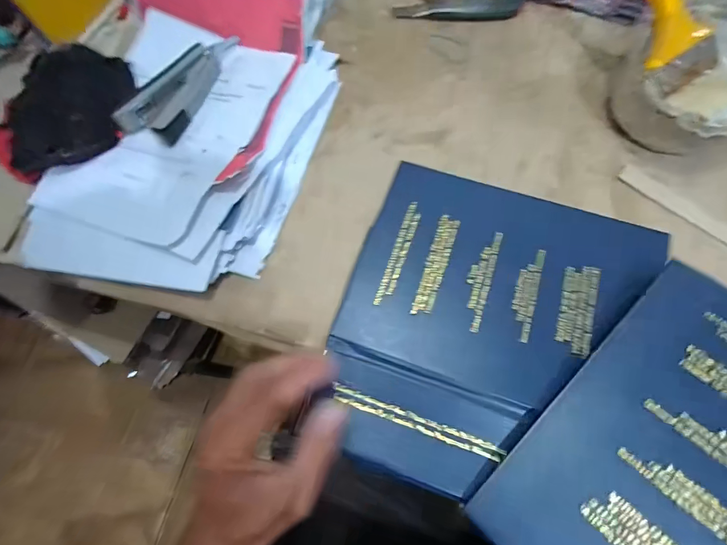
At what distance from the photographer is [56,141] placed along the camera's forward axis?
421 mm

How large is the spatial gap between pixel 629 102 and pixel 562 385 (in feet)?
1.013

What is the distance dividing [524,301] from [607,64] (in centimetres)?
31.6

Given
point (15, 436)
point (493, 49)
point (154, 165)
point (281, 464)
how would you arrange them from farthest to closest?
point (15, 436) → point (493, 49) → point (154, 165) → point (281, 464)

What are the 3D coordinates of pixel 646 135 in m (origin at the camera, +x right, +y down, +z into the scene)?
(0.302, -0.146, 0.395)

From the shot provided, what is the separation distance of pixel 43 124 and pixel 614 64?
2.219 feet

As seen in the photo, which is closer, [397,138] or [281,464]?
[281,464]

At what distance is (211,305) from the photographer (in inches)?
13.97

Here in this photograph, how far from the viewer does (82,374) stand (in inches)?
42.42

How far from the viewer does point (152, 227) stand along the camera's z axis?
404 millimetres

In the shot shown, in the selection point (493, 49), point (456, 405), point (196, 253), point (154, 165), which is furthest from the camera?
point (493, 49)

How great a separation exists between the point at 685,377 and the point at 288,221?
37.3 centimetres

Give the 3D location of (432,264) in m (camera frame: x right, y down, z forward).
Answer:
(0.068, -0.008, 0.367)

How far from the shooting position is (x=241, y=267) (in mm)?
372

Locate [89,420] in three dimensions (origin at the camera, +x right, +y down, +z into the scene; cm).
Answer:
(-83.0, 44.8, 112.4)

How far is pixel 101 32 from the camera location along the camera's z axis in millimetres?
498

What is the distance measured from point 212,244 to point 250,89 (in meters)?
0.197

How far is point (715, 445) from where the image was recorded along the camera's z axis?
270 millimetres

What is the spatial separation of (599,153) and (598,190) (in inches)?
1.95

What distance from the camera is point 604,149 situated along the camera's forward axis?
0.407 m

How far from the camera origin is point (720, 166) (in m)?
0.392

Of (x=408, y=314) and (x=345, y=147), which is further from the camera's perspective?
(x=345, y=147)

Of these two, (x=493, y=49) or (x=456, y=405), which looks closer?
(x=456, y=405)
